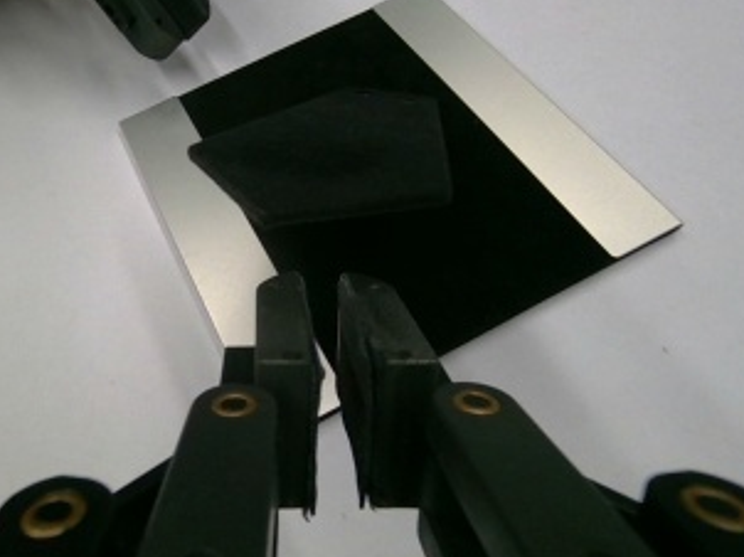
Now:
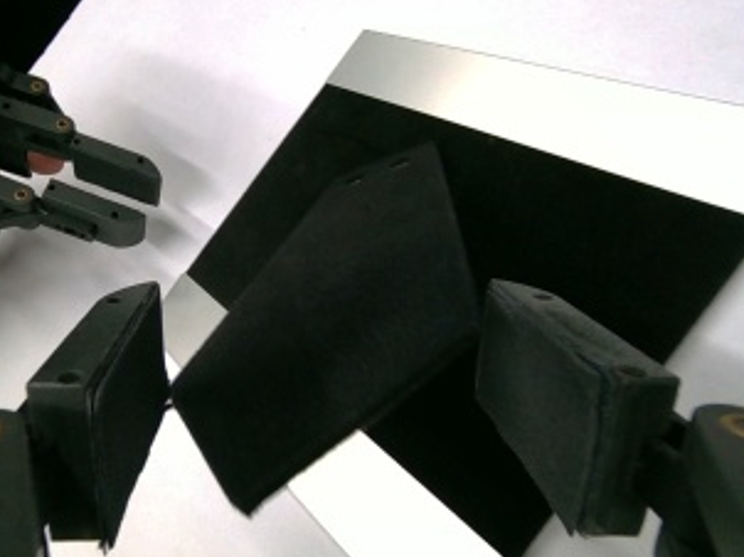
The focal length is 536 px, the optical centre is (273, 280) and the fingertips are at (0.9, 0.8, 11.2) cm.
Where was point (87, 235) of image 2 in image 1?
[122, 23]
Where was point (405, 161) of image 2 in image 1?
[410, 100]
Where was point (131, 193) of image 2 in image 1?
[175, 16]
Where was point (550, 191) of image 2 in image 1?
[498, 177]
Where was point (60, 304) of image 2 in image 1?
[40, 69]
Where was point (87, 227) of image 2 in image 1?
[126, 16]
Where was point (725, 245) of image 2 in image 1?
[583, 262]
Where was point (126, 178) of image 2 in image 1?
[179, 0]
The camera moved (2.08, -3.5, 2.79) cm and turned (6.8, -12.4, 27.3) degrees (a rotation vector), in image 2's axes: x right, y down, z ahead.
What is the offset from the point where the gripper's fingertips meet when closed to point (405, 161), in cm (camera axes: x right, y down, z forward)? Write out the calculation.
Same point in image 1: (410, 100)
Lens distortion: small
Without the rotation = (410, 100) rotated by (-6.8, 12.4, -27.3) degrees = (441, 87)
Shift in y = 87 - 161 = -74 px
Pixels from centre = 87 - 280 = -193 px
Depth = (focal length * move down - pixels from centre * move ahead) / shift = (536 * (-3.5) - (-193) * 2.79) / (-74) = (-1876 - (-538.47)) / (-74) = -1337.53 / (-74) = 18.1 cm
Right of the camera = (x - centre x) * depth / focal length = (405 - 273) * 18.1 / 536 = 4.5 cm
Down from the camera = (y - centre y) * depth / focal length = (161 - 280) * 18.1 / 536 = -4.0 cm
Offset = (right, down, depth) - fingertips = (4.5, -4.0, 18.1) - (0.9, 0.8, 11.2) = (3.6, -4.8, 6.9) cm
Between the fingers? no
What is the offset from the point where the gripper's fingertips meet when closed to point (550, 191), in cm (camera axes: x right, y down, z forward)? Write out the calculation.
Same point in image 1: (498, 177)
Lens distortion: small
Without the rotation = (498, 177) rotated by (-6.8, 12.4, -27.3) degrees = (570, 105)
Shift in y = 105 - 191 = -86 px
Pixels from centre = 105 - 280 = -175 px
Depth = (focal length * move down - pixels from centre * move ahead) / shift = (536 * (-3.5) - (-175) * 2.79) / (-86) = (-1876 - (-488.25)) / (-86) = -1387.75 / (-86) = 16.1 cm
Right of the camera = (x - centre x) * depth / focal length = (550 - 273) * 16.1 / 536 = 8.3 cm
Down from the camera = (y - centre y) * depth / focal length = (191 - 280) * 16.1 / 536 = -2.7 cm
Offset = (right, down, depth) - fingertips = (8.3, -2.7, 16.1) - (0.9, 0.8, 11.2) = (7.4, -3.5, 4.9) cm
Between the fingers? no
